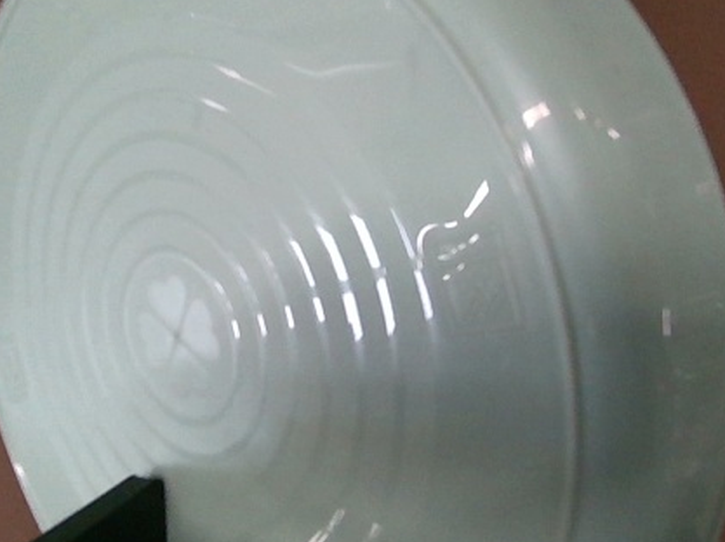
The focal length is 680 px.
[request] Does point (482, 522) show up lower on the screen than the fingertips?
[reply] yes
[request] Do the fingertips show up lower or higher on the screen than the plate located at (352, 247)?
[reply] lower
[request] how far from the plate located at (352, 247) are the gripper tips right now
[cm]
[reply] 8.3
